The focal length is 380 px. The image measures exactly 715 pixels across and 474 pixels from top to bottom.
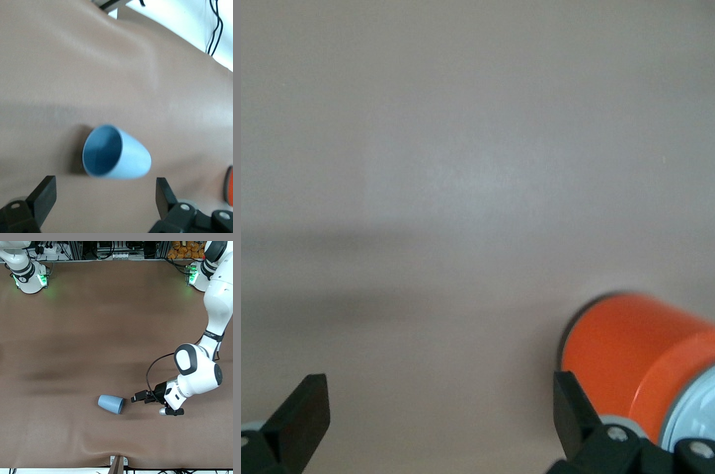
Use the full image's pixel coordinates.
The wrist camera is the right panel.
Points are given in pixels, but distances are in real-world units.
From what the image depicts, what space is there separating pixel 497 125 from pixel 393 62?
144mm

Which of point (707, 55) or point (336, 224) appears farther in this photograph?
point (707, 55)

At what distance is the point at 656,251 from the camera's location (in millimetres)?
522

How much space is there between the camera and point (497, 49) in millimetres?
465

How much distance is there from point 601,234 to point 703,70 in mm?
256

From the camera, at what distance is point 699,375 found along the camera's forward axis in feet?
1.055

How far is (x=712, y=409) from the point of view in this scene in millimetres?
320

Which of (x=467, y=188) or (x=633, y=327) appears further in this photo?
(x=467, y=188)

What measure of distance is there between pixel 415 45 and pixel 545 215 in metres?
0.260

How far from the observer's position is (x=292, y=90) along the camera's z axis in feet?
1.416

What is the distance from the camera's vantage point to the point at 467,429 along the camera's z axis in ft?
1.639

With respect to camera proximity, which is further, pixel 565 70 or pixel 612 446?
pixel 565 70

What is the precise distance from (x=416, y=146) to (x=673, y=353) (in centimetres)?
34.8

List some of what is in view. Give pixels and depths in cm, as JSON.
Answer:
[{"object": "can", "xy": [662, 370], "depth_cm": 34.4}]

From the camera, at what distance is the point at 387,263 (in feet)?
1.526

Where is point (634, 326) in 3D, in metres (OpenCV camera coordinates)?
(0.169, 0.097, 0.416)

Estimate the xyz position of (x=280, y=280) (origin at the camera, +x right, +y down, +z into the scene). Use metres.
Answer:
(-0.235, 0.052, 0.446)

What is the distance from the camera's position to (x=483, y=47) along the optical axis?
0.463 metres
